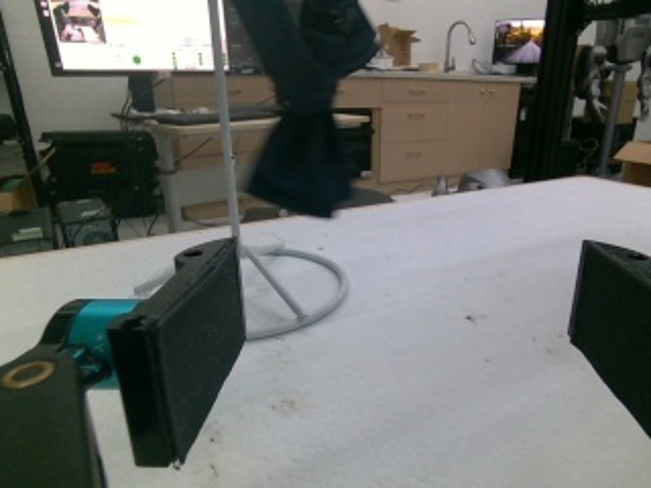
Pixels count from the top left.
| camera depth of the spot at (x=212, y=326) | 80mm |
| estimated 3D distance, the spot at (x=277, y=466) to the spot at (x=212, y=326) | 149mm |
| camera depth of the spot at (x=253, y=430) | 221mm |
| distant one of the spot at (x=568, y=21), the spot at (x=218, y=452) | the spot at (x=568, y=21) |
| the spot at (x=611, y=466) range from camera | 187mm |
